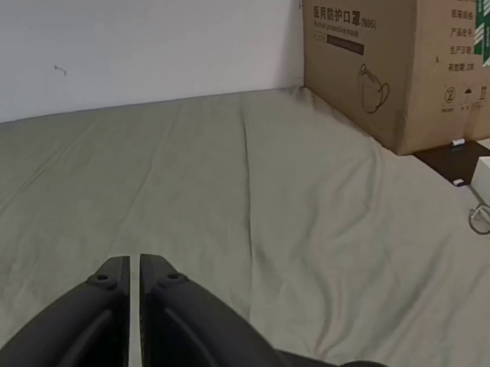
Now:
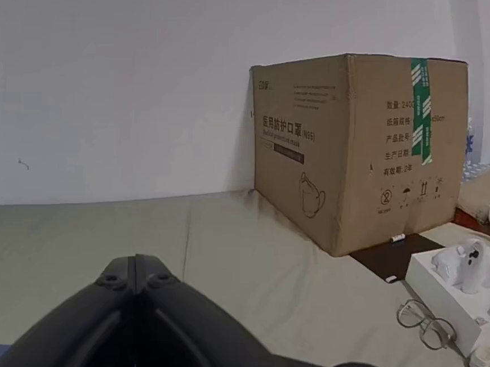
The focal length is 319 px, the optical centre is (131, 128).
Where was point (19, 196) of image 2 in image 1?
[58, 105]
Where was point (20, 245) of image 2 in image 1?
[65, 152]
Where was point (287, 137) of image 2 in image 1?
[343, 27]
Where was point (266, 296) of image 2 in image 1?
[338, 192]
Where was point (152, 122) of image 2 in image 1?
[196, 15]
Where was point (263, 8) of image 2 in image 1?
out of view
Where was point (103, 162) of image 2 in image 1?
[145, 61]
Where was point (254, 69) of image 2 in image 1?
out of view
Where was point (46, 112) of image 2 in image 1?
[80, 12]
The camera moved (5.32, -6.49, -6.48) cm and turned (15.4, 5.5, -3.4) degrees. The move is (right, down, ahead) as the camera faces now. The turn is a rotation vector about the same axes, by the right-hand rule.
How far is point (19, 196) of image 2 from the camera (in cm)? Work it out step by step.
Same point in image 1: (58, 105)
Lens distortion: too large to triangulate
Estimated depth: about 123.7 cm
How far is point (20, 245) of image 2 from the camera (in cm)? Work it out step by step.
Same point in image 1: (65, 152)
Lens distortion: too large to triangulate
Estimated depth: about 86.5 cm
